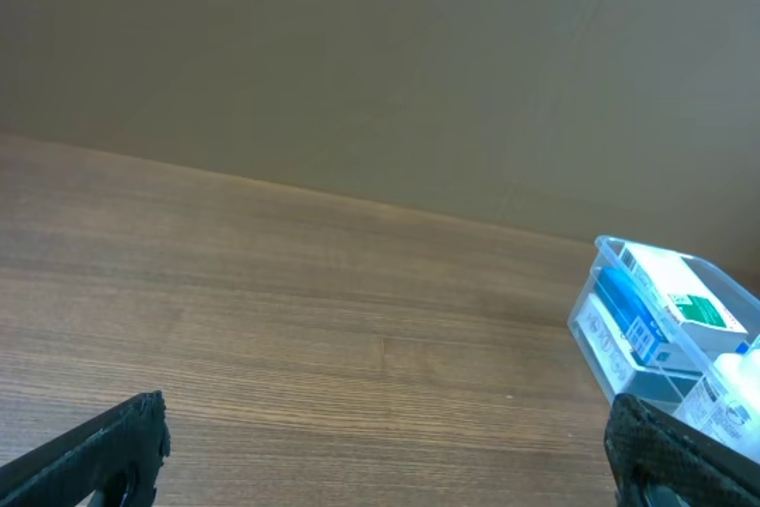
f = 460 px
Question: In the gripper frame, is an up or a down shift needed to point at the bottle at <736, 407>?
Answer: It's down.

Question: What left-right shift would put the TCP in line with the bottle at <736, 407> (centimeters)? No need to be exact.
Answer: 22 centimeters to the right, roughly.

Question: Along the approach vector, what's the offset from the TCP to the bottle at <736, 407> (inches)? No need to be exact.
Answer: Roughly 6 inches ahead of the tips.

